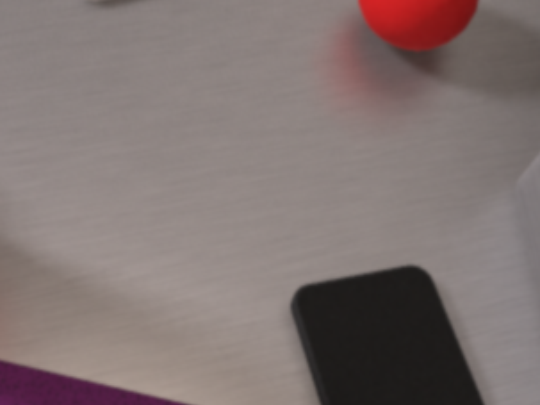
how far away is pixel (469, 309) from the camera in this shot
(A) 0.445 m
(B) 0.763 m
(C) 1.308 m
(A) 0.445 m
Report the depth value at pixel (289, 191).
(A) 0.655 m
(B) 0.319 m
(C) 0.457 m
(C) 0.457 m
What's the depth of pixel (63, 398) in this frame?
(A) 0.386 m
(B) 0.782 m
(A) 0.386 m
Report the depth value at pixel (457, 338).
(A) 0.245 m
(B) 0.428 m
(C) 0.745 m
(B) 0.428 m
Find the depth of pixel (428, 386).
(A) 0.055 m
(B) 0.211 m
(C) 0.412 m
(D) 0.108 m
(C) 0.412 m
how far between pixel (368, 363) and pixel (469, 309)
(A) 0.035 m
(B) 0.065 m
(B) 0.065 m
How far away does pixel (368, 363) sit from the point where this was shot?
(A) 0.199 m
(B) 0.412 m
(B) 0.412 m
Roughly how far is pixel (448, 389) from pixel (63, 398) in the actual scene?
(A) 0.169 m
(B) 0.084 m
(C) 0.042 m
(A) 0.169 m
